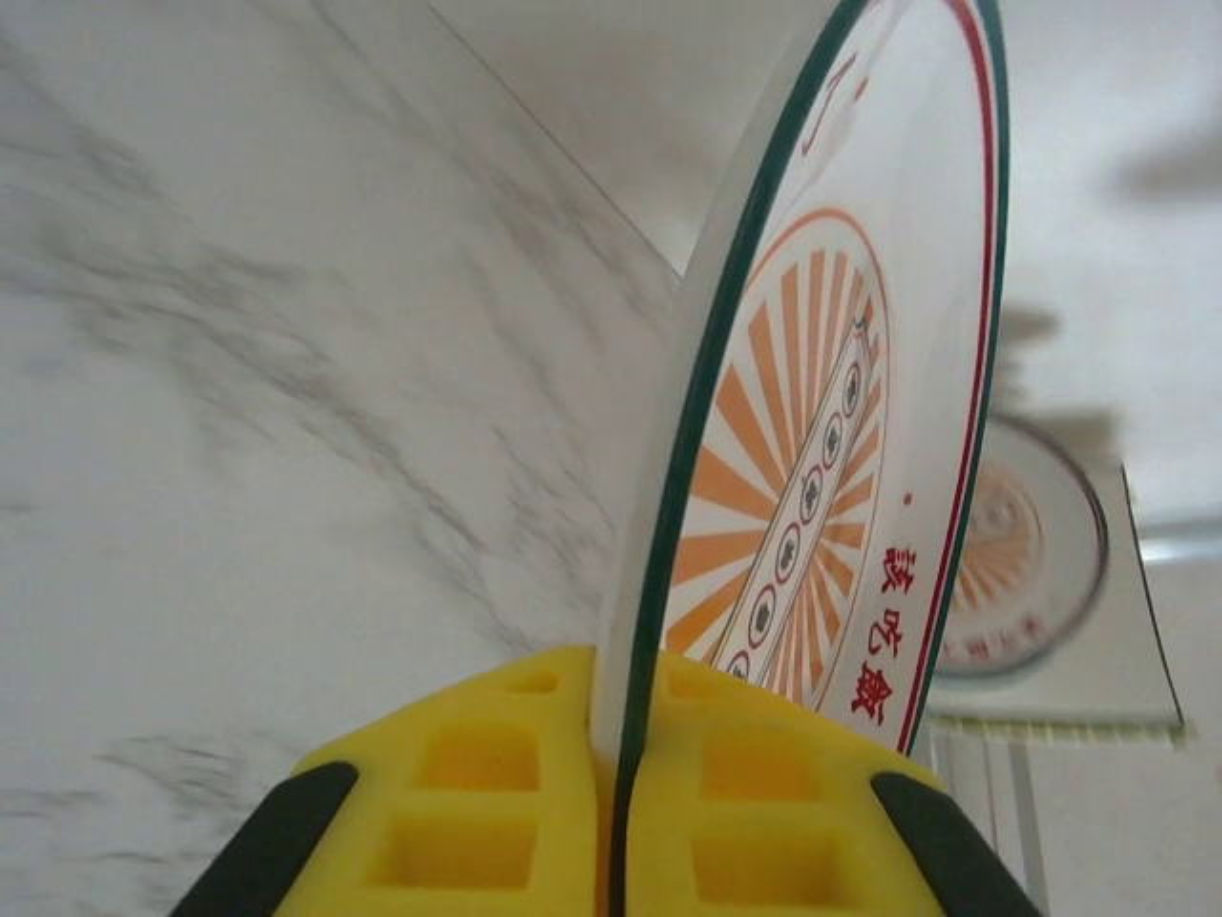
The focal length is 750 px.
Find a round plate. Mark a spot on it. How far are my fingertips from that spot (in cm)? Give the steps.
Where the fingertips would meet: at (616, 688), depth ≈ 9.5 cm
Round plate: at (1033, 564), depth ≈ 50.7 cm
Ahead = object depth - fingertip depth = 50.7 - 9.5 = 41.2 cm
Right of the fingertips ≈ 29.0 cm
Down from the fingertips ≈ 4.5 cm
Straight-line distance = √(ahead² + right² + down²) = √(41.2² + 29.0² + 4.5²) = 50.6 cm
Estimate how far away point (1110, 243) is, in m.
0.44
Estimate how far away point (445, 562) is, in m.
0.29
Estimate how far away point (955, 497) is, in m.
0.22
